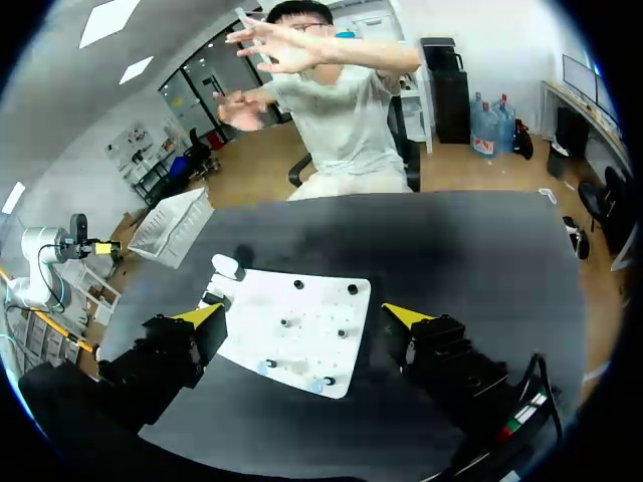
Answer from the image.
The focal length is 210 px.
Looking at the surface at column 380, row 198 and the board at column 316, row 302, the camera sits closer to the board at column 316, row 302.
The real-world distance between the surface at column 367, row 372 and the case at column 226, row 265 is approximately 11.1 in.
The actual distance between the board at column 316, row 302 and the surface at column 380, row 198 is close to 8.7 in.
As far as I can tell, the surface at column 372, row 122 is 23.6 in from the camera.
Depth-wise, of the case at column 226, row 265 and the surface at column 292, row 342, the nearer is the surface at column 292, row 342.
